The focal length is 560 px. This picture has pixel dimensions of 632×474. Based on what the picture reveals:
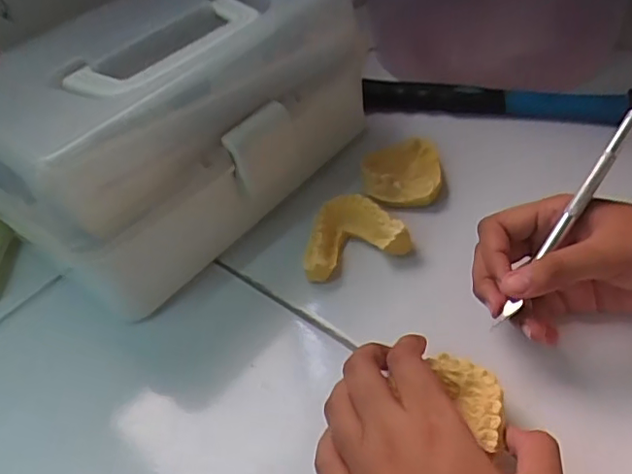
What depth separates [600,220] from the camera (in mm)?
278

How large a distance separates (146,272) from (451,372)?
19.2 centimetres

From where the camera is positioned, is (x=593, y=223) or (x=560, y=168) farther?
(x=560, y=168)

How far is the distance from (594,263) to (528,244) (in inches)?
1.92

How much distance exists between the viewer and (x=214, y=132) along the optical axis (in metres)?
0.35

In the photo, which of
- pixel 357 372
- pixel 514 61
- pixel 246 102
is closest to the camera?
pixel 357 372

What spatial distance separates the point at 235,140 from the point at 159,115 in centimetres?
4.5

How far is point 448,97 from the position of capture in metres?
0.46

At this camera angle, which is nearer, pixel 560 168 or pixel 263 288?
pixel 263 288

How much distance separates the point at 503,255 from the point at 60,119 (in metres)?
0.27

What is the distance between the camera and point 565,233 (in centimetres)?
28.6

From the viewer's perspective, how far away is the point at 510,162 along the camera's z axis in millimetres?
444

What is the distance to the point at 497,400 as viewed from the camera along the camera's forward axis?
0.27 metres

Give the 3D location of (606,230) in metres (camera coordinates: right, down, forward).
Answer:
(0.145, -0.003, 0.272)

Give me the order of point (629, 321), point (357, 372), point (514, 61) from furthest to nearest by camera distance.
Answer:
point (514, 61) > point (629, 321) > point (357, 372)

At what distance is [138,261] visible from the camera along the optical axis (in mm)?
348

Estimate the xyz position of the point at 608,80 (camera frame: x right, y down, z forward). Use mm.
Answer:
(253, -136, 473)

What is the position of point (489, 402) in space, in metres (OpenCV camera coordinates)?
(0.085, 0.081, 0.271)

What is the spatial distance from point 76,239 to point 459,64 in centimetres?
30.5

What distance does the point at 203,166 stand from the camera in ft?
1.11

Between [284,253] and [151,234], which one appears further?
[284,253]

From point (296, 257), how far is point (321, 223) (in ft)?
0.10

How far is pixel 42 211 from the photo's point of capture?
0.32m
